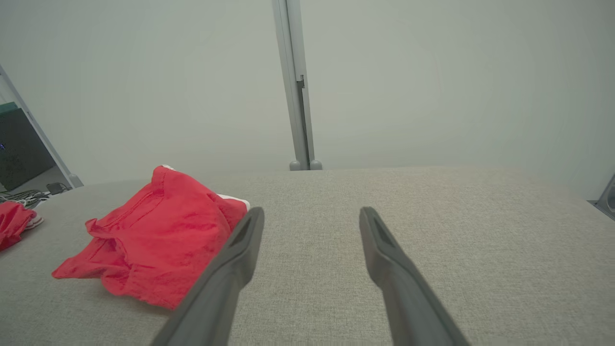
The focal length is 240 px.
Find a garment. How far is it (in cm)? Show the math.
Position in the image: (161, 237)
Edge pixels: (112, 293), (193, 179)
Span in the image = √((193 - 112)² + (293 - 179)²) = 140 px
Physical span ≈ 14.6 cm
Distance from the camera = focal length × physical span / span in the image = 240 × 14.6 / 140 = 25.0 cm
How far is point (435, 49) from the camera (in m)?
0.585
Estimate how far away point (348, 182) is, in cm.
41.8
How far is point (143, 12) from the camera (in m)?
0.629
